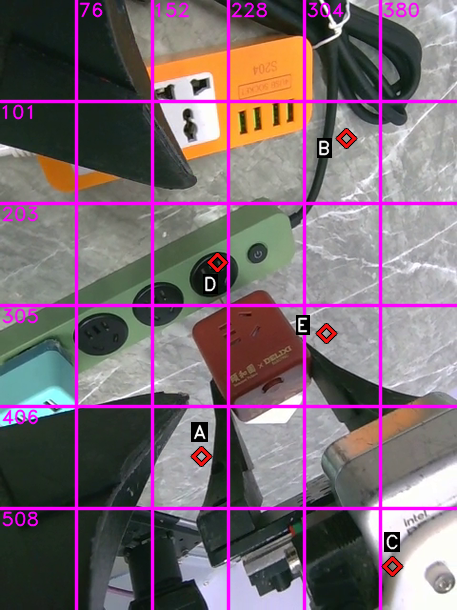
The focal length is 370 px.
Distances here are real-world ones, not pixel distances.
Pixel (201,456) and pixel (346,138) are 37.4cm apart.
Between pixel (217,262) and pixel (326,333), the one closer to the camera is pixel (217,262).
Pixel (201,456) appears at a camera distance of 45.2cm.
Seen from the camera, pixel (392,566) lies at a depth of 8.2cm.
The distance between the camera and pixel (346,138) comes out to 28.1cm.
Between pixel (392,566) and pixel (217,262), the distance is 20.5cm.
